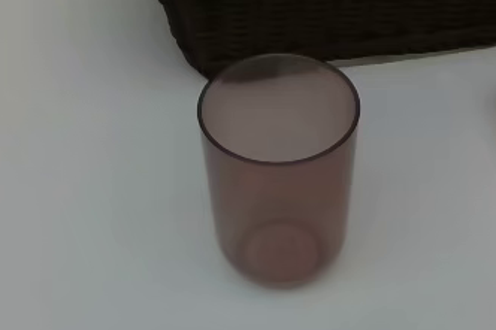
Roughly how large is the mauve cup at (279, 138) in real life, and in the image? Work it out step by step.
True size ~ 10.7 cm
Endpoints: (279, 54), (279, 285)
Size in the image = 285 - 54 = 231 px
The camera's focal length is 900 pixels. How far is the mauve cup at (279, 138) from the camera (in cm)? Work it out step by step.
Distance = focal length * true size / size in the image = 900 * 10.7 / 231 = 41.7 cm
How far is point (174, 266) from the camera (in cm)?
44.6
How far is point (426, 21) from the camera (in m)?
0.505
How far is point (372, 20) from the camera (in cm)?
49.9
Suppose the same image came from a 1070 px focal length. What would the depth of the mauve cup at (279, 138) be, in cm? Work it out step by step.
Distance = focal length * true size / size in the image = 1070 * 10.7 / 231 = 49.6 cm
